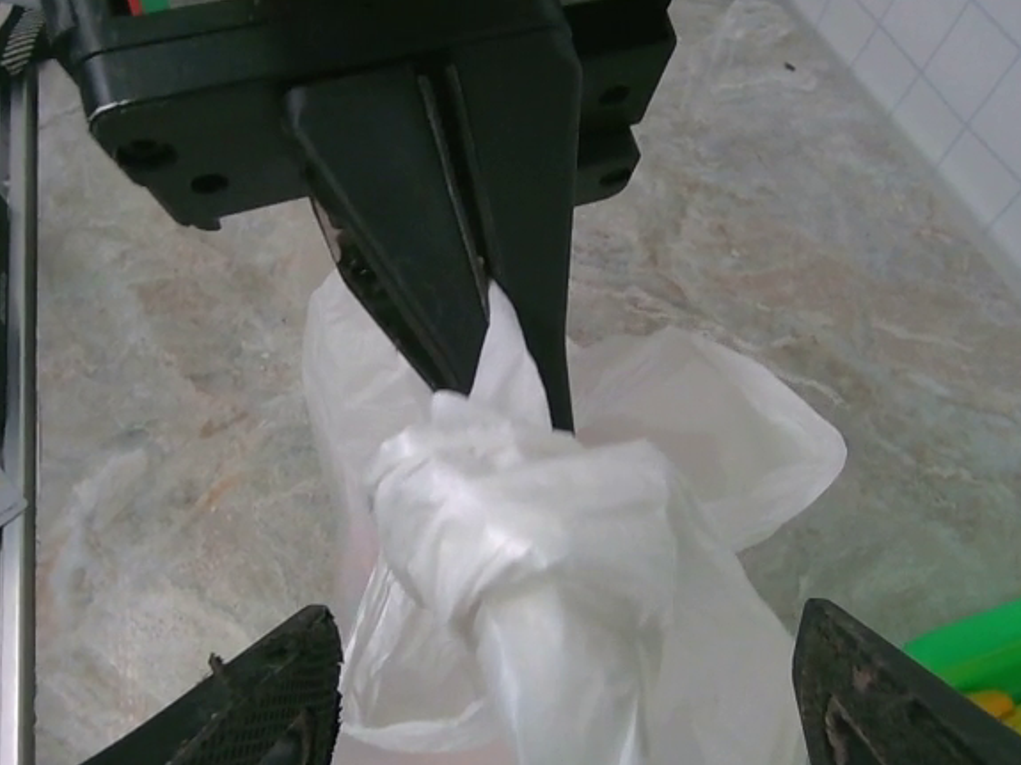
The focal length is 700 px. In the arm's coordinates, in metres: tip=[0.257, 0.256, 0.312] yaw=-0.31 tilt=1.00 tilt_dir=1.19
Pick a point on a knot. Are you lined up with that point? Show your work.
Knot: pixel (512, 517)
Going straight down, the gripper lands at: (501, 760)
Gap right in the picture ≈ -0.008 m
Gap up in the picture ≈ 0.014 m
Picture right, in the arm's axes = (cos(yaw), sin(yaw)) = (cos(-0.31), sin(-0.31)) = (0.952, -0.305)
Picture up, in the arm's axes = (-sin(yaw), cos(yaw)) = (0.305, 0.952)
Move = gap right × picture right + gap up × picture up = -0.008 × (0.952, -0.305) + 0.014 × (0.305, 0.952) = (-0.003, 0.016) m
New position = tip + move = (0.257, 0.256) + (-0.003, 0.016) = (0.254, 0.272) m
Distance to move = √((-0.003)² + 0.016²) = 0.016 m
Lined up (within 0.02 m)? 0.016 < 0.02, so yes
